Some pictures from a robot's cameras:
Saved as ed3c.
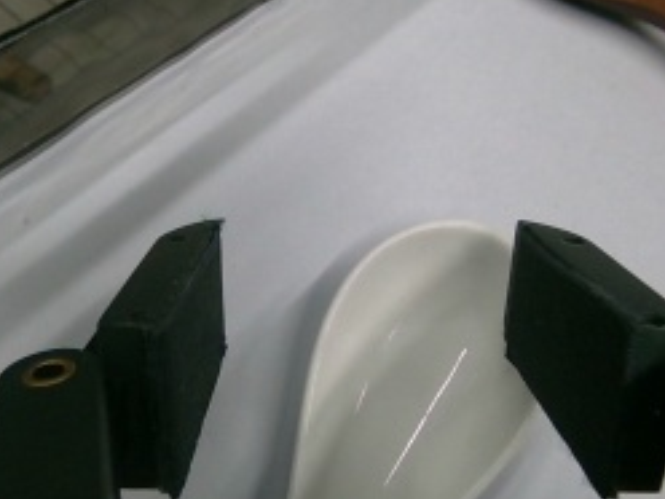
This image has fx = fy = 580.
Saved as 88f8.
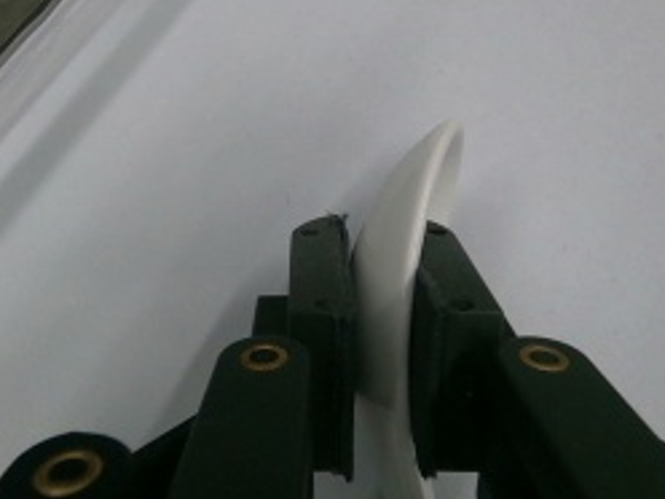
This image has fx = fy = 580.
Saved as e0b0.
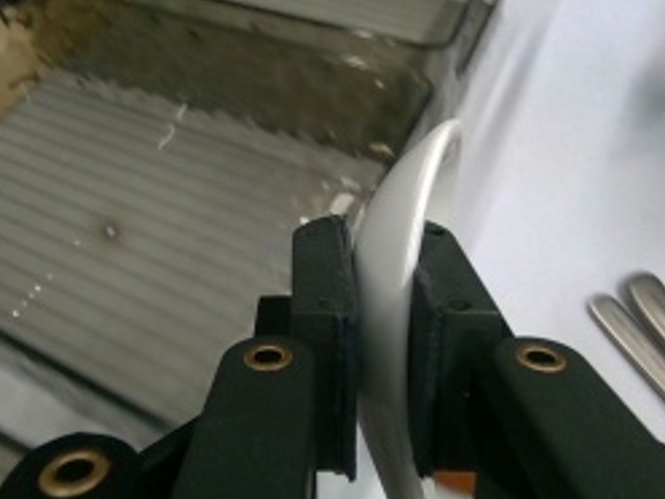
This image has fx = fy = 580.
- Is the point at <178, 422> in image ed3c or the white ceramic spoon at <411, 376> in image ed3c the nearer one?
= point at <178, 422> in image ed3c
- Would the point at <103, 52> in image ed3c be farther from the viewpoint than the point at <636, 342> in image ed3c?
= Yes
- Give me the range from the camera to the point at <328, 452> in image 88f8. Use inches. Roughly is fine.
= 3
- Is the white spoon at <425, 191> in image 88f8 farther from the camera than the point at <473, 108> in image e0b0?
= No
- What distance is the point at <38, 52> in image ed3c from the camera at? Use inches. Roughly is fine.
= 5
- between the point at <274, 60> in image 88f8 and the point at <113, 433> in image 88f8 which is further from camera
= point at <274, 60> in image 88f8
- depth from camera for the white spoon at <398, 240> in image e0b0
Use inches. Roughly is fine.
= 4
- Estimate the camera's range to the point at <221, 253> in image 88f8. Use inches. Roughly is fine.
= 5
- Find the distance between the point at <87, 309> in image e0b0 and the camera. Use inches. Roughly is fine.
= 10
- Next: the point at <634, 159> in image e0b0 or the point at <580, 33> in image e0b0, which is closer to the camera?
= point at <634, 159> in image e0b0
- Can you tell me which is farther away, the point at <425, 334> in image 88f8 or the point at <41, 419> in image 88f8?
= point at <41, 419> in image 88f8
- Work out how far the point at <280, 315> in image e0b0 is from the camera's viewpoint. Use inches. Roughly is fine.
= 3
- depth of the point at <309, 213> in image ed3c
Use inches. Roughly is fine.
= 5
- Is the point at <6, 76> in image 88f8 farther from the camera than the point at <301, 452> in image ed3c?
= Yes
